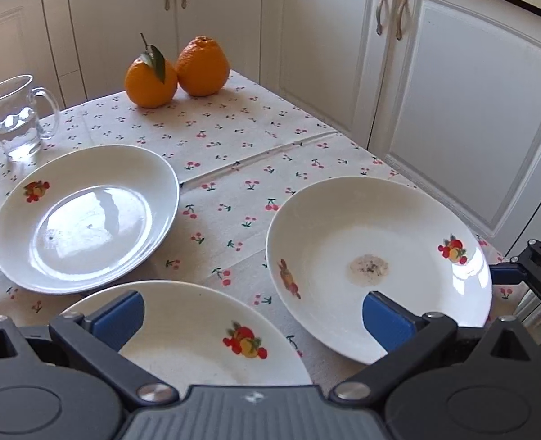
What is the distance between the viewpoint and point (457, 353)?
8.1 cm

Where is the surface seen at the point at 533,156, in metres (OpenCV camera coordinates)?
(0.656, -0.153, 0.632)

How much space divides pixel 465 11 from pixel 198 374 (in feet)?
2.980

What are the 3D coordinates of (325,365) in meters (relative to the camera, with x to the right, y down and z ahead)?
(0.037, 0.097, 0.208)

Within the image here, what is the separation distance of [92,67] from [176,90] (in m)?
0.777

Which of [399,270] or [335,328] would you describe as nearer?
[335,328]

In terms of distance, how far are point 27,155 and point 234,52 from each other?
1120 millimetres

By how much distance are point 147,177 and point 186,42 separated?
1.054 m

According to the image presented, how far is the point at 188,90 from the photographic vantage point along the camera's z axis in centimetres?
47.1

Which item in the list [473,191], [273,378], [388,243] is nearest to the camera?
[273,378]

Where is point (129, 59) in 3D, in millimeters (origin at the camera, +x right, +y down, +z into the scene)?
(-503, -581, 1035)

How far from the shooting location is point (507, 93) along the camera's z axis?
62.5cm

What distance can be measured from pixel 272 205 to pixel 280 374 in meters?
0.173

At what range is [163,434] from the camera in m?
0.049

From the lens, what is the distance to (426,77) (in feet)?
2.642

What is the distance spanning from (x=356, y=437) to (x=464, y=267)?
247 millimetres

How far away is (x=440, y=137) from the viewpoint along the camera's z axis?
2.810 feet

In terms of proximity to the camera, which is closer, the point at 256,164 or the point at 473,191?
the point at 256,164

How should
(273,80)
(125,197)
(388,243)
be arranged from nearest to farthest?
(388,243) < (125,197) < (273,80)

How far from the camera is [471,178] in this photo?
82.3 cm

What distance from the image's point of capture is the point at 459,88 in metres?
0.735

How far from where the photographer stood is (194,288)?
0.679 ft

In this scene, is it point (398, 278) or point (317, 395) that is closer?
point (317, 395)
